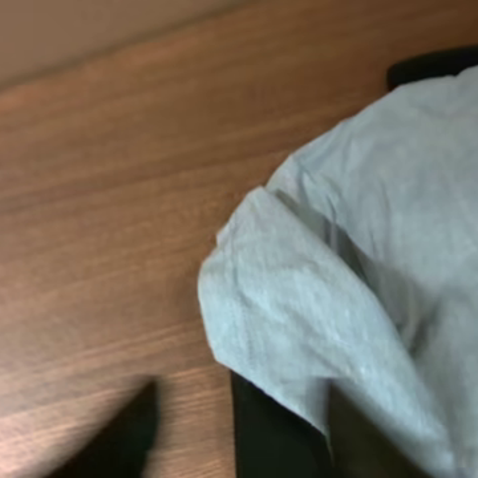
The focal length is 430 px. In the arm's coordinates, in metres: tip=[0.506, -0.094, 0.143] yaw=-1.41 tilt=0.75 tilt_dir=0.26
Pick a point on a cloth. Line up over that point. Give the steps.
Cloth: at (436, 270)
Going straight down, the gripper lands at: (264, 387)
Gap right in the picture ≈ 0.095 m
Gap up in the picture ≈ 0.062 m
Picture right, in the arm's axes = (cos(yaw), sin(yaw)) = (cos(-1.41), sin(-1.41)) = (0.160, -0.987)
Picture up, in the arm's axes = (-sin(yaw), cos(yaw)) = (0.987, 0.160)
Move = gap right × picture right + gap up × picture up = 0.095 × (0.160, -0.987) + 0.062 × (0.987, 0.160) = (0.076, -0.084) m
New position = tip + move = (0.506, -0.094) + (0.076, -0.084) = (0.582, -0.178) m
Distance to move = √(0.076² + (-0.084)²) = 0.113 m
Lined up already (within 0.02 m)? 0.113 ≥ 0.02, so no
